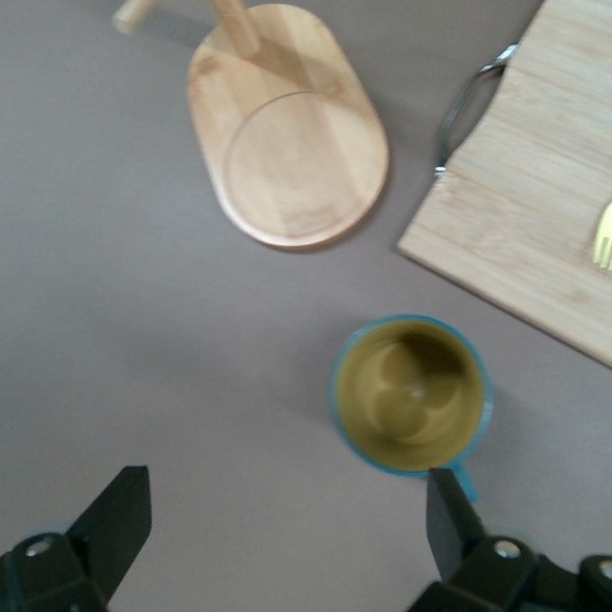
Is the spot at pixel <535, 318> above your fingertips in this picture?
Yes.

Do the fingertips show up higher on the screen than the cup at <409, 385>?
No.

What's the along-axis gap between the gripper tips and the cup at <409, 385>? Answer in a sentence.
Moving straight along its axis, the tool tip reaches the level of the cup at <409, 385> after 6.0 inches.

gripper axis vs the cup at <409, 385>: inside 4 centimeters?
No.

